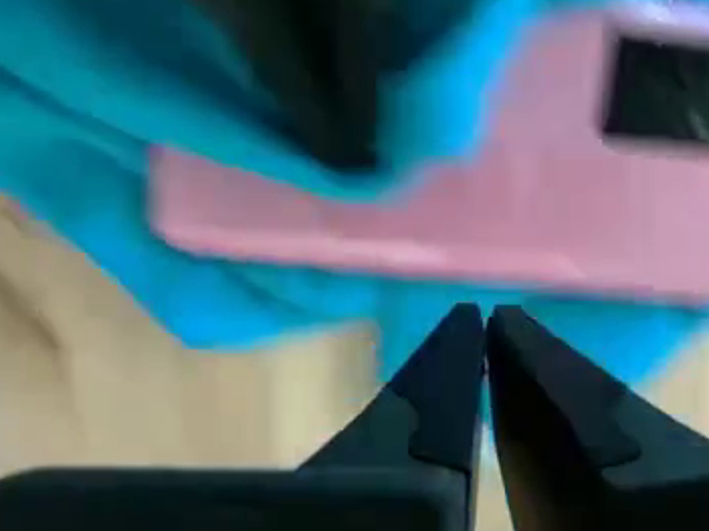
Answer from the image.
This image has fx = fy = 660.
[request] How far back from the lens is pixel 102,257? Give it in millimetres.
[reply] 172 mm from the camera.
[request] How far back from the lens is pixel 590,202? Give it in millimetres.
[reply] 168 mm from the camera.
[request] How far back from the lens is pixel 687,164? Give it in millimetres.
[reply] 163 mm from the camera.
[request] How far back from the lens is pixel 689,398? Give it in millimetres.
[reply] 207 mm from the camera.
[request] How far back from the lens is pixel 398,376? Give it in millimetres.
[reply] 79 mm from the camera.
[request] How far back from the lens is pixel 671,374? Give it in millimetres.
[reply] 204 mm from the camera.
